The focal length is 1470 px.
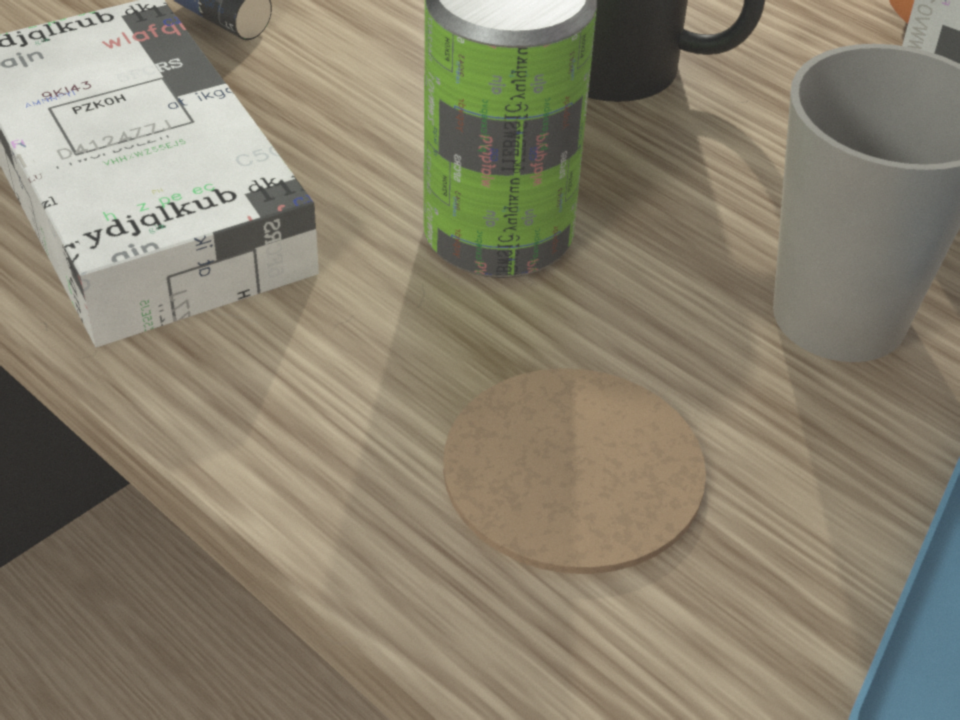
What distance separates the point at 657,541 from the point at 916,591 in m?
0.09

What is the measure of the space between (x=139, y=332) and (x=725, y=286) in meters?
0.25

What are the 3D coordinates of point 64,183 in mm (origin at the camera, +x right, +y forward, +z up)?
(-169, 601, 72)

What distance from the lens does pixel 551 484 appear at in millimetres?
543

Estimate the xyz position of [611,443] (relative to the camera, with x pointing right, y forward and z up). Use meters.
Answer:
(0.050, 0.558, -0.032)

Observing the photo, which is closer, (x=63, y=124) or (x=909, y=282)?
(x=909, y=282)

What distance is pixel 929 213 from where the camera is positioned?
534 millimetres

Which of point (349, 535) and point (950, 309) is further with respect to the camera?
point (950, 309)

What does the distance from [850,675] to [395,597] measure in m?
0.16

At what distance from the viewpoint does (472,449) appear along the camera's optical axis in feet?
1.82

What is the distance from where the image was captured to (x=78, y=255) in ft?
1.87

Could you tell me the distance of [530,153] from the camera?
57.9 centimetres

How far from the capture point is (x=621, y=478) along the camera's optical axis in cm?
54.6

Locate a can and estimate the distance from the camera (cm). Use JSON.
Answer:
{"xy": [504, 130], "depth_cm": 57.0}

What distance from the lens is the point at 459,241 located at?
2.019ft

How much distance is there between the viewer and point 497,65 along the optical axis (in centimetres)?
54.9

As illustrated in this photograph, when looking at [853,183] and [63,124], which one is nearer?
[853,183]

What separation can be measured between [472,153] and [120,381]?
0.17 meters
